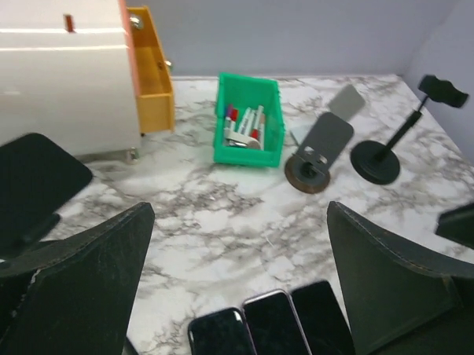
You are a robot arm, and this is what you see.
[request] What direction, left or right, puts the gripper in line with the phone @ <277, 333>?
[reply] right
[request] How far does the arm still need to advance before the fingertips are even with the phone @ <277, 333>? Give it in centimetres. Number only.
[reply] 1.6
